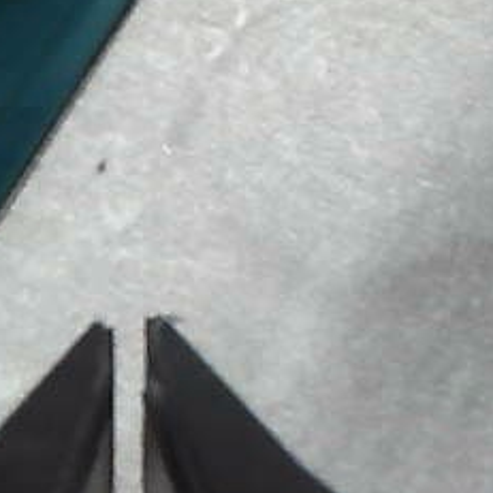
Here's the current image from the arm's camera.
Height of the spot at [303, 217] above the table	0 centimetres.
